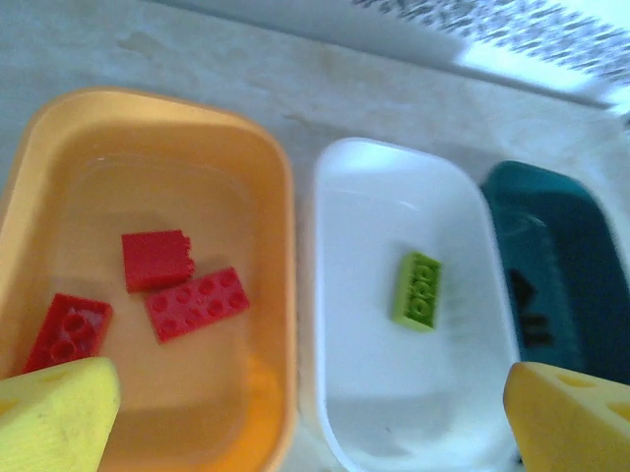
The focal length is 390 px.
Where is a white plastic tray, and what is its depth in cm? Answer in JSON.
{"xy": [399, 398], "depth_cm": 31.0}
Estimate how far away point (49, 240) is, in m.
0.25
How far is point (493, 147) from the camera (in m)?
0.48
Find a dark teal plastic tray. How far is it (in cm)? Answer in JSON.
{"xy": [567, 285], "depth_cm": 42.0}
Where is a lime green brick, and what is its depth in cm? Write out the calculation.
Position in the image: (418, 279)
Opposite edges: (412, 329), (420, 252)
Apparent size = sqrt((420 - 412)**2 + (329 - 252)**2) = 77 px
Actual size ~ 6.7 cm
Distance from the camera = focal length * actual size / apparent size = 390 * 6.7 / 77 = 33.9 cm
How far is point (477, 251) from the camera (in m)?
0.33
